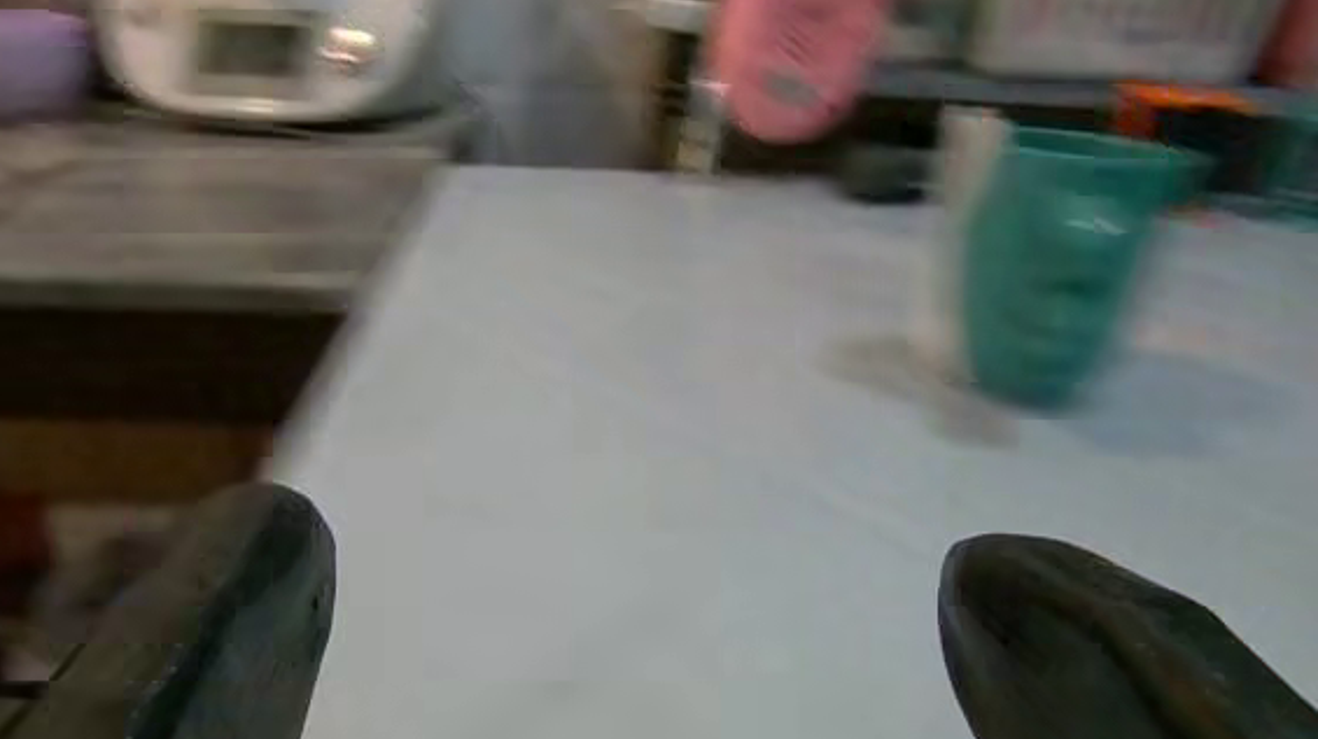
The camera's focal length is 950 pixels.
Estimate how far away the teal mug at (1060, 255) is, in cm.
32.7
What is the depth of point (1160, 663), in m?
0.07
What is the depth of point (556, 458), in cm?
32.0
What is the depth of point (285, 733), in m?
0.09
